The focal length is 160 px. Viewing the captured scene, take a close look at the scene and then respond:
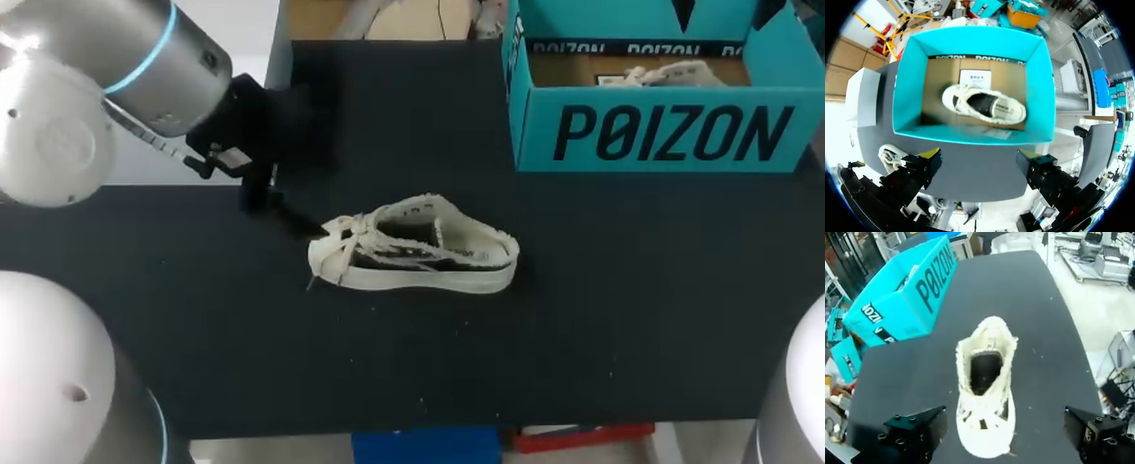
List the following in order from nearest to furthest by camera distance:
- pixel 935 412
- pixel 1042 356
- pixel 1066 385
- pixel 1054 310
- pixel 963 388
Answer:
pixel 935 412 → pixel 963 388 → pixel 1066 385 → pixel 1042 356 → pixel 1054 310

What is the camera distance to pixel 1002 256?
1.986 feet

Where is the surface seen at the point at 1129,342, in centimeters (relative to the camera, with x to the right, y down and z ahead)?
(87.1, -4.7, 64.7)

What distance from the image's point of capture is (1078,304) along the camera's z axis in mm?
1276

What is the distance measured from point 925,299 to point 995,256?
0.395 metres

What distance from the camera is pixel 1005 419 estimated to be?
0.214 meters

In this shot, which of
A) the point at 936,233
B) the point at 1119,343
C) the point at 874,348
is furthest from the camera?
the point at 936,233

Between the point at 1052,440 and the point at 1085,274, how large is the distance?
6.052 feet

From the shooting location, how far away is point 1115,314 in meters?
1.109

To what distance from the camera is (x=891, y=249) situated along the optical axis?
2.823 meters

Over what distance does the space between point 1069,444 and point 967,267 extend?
2.210 ft

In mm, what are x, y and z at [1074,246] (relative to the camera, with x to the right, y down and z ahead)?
(1463, -1723, 1918)

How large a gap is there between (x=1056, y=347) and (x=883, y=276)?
0.686 m

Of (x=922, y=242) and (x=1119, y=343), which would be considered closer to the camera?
(x=1119, y=343)

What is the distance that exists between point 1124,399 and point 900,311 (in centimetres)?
116.4

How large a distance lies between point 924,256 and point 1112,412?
1.281 metres

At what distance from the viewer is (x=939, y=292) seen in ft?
1.594

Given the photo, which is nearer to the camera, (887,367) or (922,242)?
(887,367)

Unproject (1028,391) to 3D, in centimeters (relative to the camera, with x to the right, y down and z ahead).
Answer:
(8.8, 8.1, 28.1)

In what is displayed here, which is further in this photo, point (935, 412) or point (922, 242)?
point (922, 242)

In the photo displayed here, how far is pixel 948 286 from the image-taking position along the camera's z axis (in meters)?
0.548

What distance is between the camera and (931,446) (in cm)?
7.4

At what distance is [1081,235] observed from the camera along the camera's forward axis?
6.279 ft
